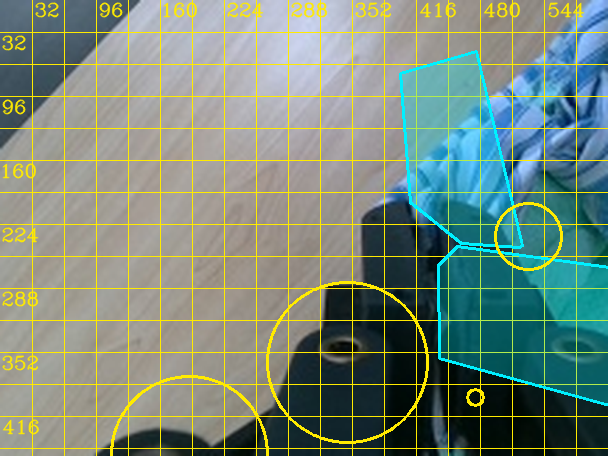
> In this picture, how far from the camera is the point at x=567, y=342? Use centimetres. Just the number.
6.9
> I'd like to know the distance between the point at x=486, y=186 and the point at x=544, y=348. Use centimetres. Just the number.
3.5
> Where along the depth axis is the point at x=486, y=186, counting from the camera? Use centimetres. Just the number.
9.6
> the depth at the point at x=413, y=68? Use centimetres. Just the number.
28.6
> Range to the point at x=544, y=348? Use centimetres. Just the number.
6.8
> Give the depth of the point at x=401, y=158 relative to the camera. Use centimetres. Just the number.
26.2
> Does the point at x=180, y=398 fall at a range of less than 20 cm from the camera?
No.
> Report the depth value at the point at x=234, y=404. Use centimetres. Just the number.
23.5
